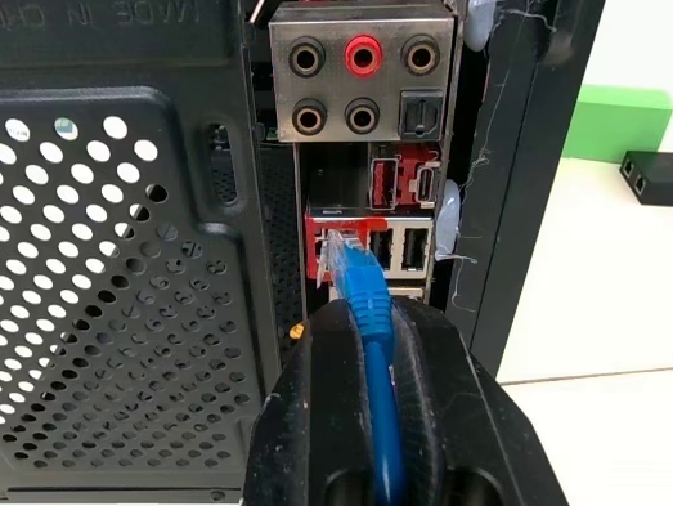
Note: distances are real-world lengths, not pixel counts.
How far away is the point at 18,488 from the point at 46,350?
88 millimetres

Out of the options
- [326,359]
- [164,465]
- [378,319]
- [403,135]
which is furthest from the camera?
[164,465]

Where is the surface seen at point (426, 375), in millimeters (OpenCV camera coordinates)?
(12, 17, 69)

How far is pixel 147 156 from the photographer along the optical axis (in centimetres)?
11.6

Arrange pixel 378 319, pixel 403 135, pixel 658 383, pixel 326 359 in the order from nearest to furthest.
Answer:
pixel 326 359 < pixel 378 319 < pixel 403 135 < pixel 658 383

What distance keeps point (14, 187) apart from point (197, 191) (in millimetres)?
44

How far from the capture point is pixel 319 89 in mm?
113

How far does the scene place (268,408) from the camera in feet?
0.220

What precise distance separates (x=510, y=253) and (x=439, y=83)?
53 millimetres

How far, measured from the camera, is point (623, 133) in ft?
1.471

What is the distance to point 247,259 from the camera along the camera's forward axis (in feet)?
0.452

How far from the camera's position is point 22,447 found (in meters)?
0.180

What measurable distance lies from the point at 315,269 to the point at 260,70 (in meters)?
0.056

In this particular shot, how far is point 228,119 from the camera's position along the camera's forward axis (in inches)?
4.50

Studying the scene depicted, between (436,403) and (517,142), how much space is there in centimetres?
7.8

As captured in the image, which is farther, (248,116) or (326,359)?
(248,116)

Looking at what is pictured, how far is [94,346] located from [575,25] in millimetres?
151

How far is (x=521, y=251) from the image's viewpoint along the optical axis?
141 mm

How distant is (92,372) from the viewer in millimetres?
159

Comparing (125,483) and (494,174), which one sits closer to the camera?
(494,174)

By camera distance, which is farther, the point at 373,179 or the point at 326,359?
the point at 373,179

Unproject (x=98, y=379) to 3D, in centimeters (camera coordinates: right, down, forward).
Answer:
(-7.8, 4.1, 16.1)

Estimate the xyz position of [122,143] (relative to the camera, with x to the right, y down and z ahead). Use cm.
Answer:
(-4.9, -2.5, 11.4)
